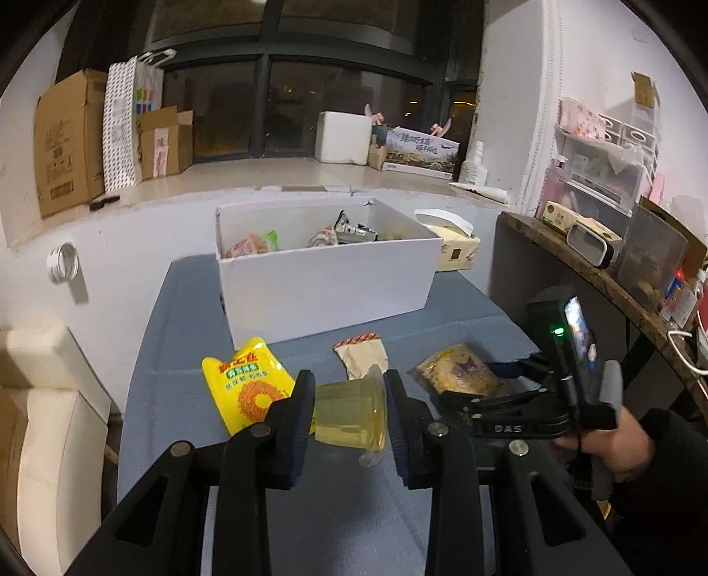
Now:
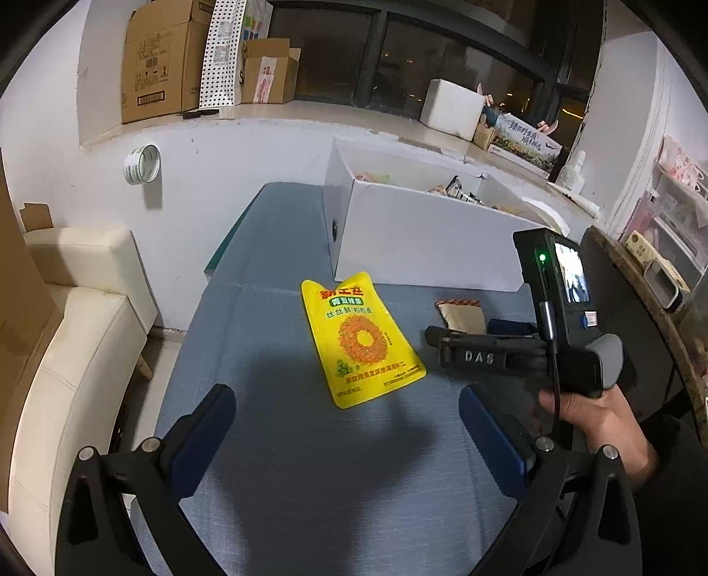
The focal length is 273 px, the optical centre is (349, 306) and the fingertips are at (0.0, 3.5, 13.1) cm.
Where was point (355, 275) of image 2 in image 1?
[248, 342]
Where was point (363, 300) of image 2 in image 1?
[258, 364]
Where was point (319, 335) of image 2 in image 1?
[222, 407]
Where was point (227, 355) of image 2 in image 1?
[155, 438]
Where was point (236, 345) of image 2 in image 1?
[161, 429]
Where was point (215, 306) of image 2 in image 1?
[140, 396]
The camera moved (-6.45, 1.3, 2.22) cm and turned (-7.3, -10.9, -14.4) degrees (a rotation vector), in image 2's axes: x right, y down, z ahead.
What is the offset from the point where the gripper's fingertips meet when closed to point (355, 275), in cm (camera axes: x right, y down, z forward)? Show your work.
Match in image 1: (248, 342)
Lens distortion: too large to triangulate
Estimated depth ≈ 28.3 cm
Right of the camera = (x - centre x) · depth / focal length = (355 - 349) · 28.3 / 273 = 0.6 cm
Down from the camera = (y - centre y) · depth / focal length = (275 - 306) · 28.3 / 273 = -3.2 cm
From the fingertips = (right, down, depth) - fingertips = (0.6, -3.2, 28.3) - (0.0, 3.5, 13.1) = (0.6, -6.7, 15.2) cm
If I closed now, would that point be between the fingertips? no
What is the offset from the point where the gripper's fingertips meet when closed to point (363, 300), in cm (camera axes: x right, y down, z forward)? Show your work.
Match in image 1: (258, 364)
Lens distortion: too large to triangulate
Estimated depth ≈ 27.1 cm
Right of the camera = (x - centre x) · depth / focal length = (363 - 349) · 27.1 / 273 = 1.4 cm
Down from the camera = (y - centre y) · depth / focal length = (300 - 306) · 27.1 / 273 = -0.6 cm
From the fingertips = (right, down, depth) - fingertips = (1.4, -0.6, 27.1) - (0.0, 3.5, 13.1) = (1.4, -4.1, 14.0) cm
If I closed now, would that point be between the fingertips? no
